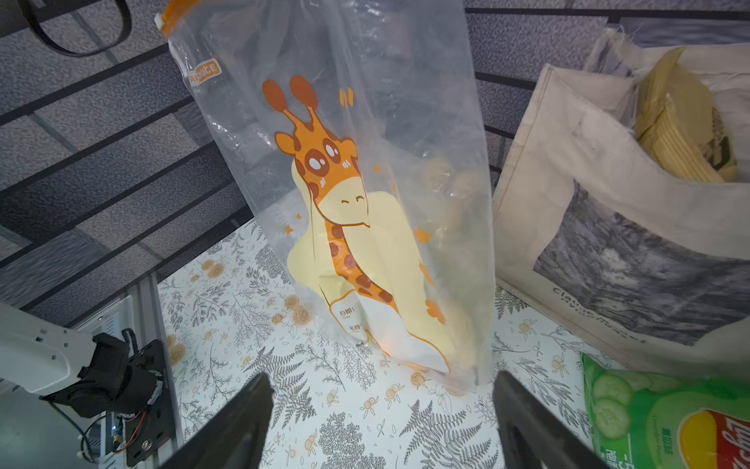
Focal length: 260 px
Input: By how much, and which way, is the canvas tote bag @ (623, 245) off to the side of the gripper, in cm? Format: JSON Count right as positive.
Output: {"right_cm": 22.3}
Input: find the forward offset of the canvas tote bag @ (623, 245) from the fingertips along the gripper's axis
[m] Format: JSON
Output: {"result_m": 0.151}
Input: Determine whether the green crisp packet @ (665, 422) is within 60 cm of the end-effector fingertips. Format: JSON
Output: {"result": true}
